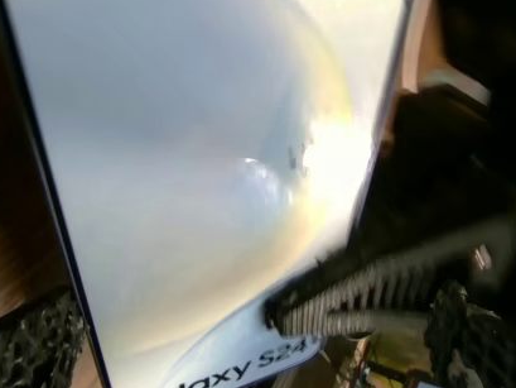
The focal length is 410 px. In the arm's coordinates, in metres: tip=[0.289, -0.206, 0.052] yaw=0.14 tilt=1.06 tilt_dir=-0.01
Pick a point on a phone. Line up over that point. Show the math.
Phone: at (202, 47)
Spot straight below the gripper: (198, 278)
Offset right in the picture: about 0.011 m
Offset up in the picture: about 0.055 m
Picture right, in the arm's axes = (cos(yaw), sin(yaw)) = (cos(0.14), sin(0.14)) = (0.990, 0.140)
Picture up, in the arm's axes = (-sin(yaw), cos(yaw)) = (-0.140, 0.990)
Move = offset right * picture right + offset up * picture up = 0.011 * (0.990, 0.140) + 0.055 * (-0.140, 0.990) = (0.003, 0.056) m
Goal = tip + move = (0.289, -0.206) + (0.003, 0.056) = (0.292, -0.150) m
Distance to move = sqrt(0.003^2 + 0.056^2) = 0.056 m
Lined up to begin with (within 0.02 m)? 0.056 >= 0.02, so no
